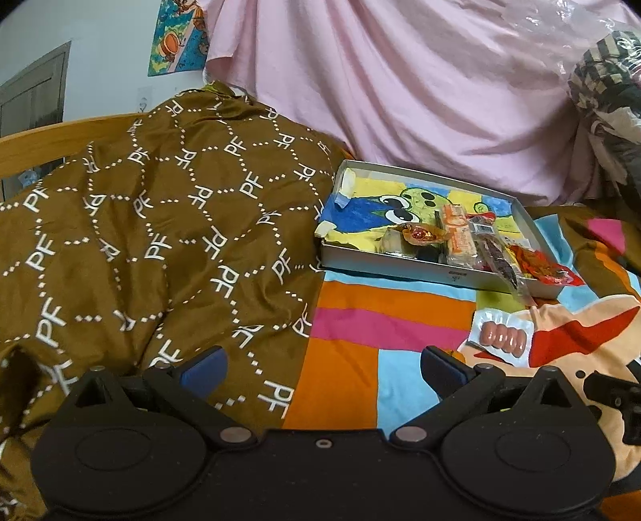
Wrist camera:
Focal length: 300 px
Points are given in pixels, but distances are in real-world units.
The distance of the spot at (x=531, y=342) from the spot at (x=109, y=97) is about 117.5 cm.
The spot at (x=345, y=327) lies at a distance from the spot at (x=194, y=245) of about 18.5 cm.
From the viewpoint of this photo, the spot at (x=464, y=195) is 50.9 cm away.
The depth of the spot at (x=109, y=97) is 62.6 cm.
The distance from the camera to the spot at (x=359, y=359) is 28.4 cm.
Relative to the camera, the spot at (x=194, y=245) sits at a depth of 30.5 cm.
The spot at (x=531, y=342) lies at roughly 30.5 cm from the camera.
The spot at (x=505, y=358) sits 29.7 cm from the camera.
